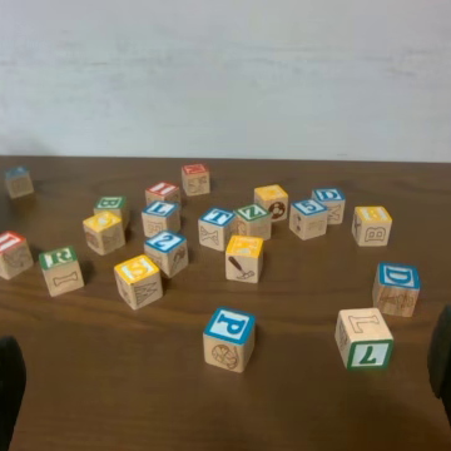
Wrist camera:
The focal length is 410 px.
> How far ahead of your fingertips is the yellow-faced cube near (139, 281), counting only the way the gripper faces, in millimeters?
215 millimeters
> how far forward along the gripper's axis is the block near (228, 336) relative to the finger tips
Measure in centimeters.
15 centimeters
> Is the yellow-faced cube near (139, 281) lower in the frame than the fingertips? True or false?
false
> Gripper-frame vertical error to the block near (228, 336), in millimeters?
117 millimeters down
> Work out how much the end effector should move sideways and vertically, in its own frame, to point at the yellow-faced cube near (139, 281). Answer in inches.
3 inches to the left / 4 inches down
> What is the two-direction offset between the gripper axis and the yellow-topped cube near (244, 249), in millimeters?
18 millimeters to the right / 103 millimeters down
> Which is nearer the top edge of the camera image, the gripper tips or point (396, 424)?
the gripper tips
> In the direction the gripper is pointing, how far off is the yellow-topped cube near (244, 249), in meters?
0.25 meters
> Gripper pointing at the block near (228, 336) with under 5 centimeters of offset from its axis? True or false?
false
